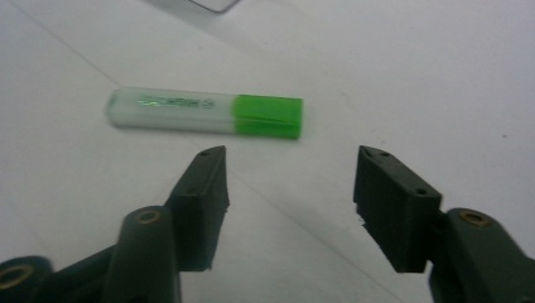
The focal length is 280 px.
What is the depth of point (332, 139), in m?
0.167
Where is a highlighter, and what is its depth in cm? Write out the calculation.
Position in the image: (206, 115)
Edges: (106, 106), (301, 119)
Span in pixels = sqrt((301 - 106)^2 + (119 - 106)^2) = 195 px
Real span ≈ 11.9 cm
Depth = focal length * real span / span in pixels = 280 * 11.9 / 195 = 17.1 cm
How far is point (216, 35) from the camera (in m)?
0.211
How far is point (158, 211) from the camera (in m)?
0.069
